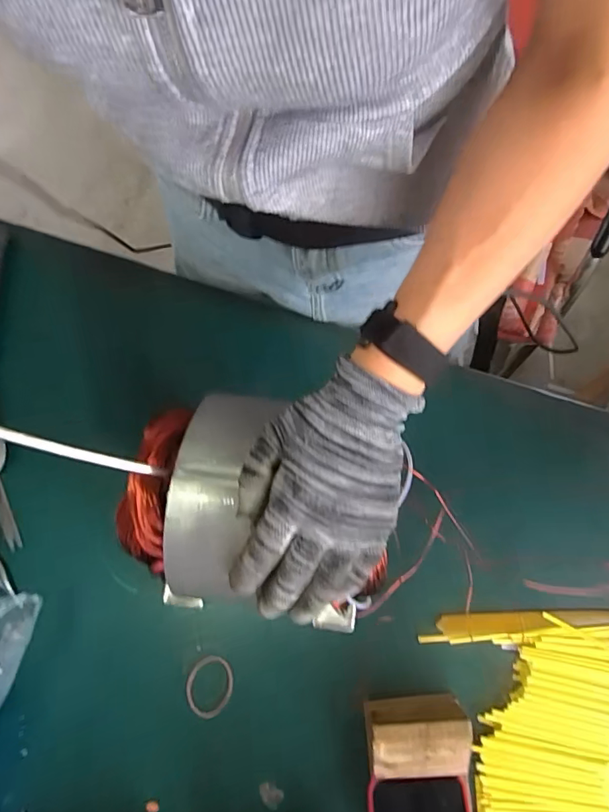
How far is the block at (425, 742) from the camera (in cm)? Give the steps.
Edges: (366, 735), (473, 735)
Actual size ≈ 8.9 cm
Size in the image = 473 - 366 = 107 px
Focal length ≈ 490 px
Distance = focal length · actual size / size in the image = 490 · 8.9 / 107 = 40.8 cm
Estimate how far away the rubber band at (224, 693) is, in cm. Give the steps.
Edges: (208, 655), (208, 720)
Actual size ≈ 6.1 cm
Size in the image = 720 - 655 = 65 px
Distance = focal length · actual size / size in the image = 490 · 6.1 / 65 = 46.0 cm
